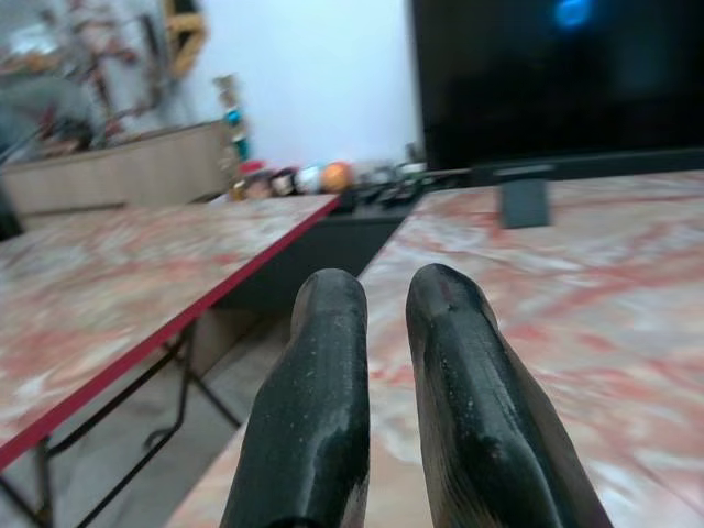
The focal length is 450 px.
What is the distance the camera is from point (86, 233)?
3.596 ft

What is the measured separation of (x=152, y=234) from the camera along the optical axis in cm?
96.4

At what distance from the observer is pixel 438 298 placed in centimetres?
7.9

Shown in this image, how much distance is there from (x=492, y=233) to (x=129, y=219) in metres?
0.940

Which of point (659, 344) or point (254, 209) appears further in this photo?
point (254, 209)

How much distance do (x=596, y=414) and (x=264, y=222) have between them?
2.357 feet

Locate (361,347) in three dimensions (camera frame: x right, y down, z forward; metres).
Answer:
(0.001, 0.015, 0.076)

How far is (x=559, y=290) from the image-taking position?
17.88 inches

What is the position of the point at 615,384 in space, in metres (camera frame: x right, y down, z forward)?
(0.190, 0.090, 0.320)

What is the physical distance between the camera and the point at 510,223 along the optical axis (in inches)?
24.94

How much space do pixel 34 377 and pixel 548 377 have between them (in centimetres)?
52.0

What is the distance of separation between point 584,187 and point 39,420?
2.692 feet

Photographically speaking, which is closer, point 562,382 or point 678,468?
point 678,468

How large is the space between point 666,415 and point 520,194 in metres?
0.392

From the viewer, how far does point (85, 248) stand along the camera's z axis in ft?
3.191

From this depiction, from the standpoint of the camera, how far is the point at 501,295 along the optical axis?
18.35 inches

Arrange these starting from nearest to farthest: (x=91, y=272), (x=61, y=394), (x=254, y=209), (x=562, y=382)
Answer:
(x=562, y=382), (x=61, y=394), (x=91, y=272), (x=254, y=209)

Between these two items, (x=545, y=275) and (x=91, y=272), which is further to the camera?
(x=91, y=272)

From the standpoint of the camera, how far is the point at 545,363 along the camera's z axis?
355 millimetres

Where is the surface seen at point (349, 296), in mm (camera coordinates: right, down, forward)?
(-1, 7, 88)

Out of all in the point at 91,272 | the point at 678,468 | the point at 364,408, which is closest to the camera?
the point at 364,408

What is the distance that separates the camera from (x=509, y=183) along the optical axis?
2.066ft
